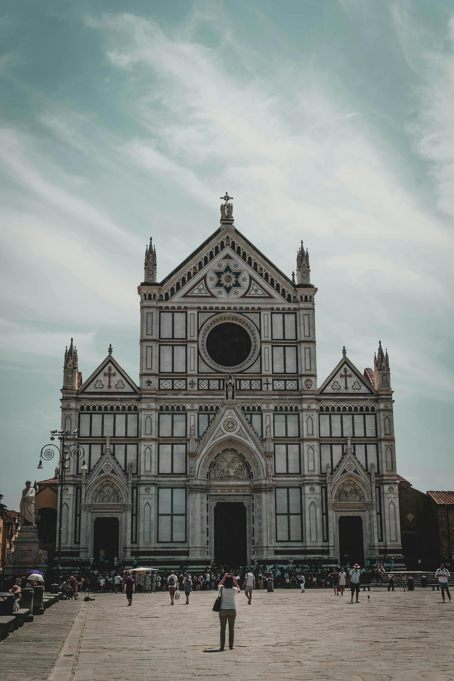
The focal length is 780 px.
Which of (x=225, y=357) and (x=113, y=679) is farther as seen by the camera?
(x=225, y=357)

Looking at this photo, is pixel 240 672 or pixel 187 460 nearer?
pixel 240 672

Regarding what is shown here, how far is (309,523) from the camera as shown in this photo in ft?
159

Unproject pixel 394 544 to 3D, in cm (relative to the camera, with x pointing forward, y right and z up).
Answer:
(4841, 1035, -1266)

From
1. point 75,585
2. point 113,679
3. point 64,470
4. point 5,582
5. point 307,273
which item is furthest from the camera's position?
point 307,273

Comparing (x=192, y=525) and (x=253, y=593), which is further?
(x=192, y=525)

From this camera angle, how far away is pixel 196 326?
5066cm

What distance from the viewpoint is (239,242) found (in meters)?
52.2

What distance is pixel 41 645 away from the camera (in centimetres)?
1638

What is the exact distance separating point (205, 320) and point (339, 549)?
1678 cm

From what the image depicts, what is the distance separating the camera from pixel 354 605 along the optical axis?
2894 cm

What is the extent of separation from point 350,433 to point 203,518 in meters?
10.9

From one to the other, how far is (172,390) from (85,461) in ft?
22.8

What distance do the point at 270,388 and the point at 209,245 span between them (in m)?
10.3

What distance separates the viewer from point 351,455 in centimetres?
4959

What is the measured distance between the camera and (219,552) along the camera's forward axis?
48.3 metres

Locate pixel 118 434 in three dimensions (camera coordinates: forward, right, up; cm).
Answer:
(4909, -680, -594)

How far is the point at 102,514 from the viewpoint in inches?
1884

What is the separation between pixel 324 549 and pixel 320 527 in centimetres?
136

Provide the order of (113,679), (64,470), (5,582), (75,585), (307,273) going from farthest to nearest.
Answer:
(307,273) → (64,470) → (75,585) → (5,582) → (113,679)

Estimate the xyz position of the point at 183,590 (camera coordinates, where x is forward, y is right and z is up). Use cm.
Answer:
(4188, -235, -1340)

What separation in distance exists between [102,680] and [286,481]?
3776cm

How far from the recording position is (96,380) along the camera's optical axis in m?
49.9
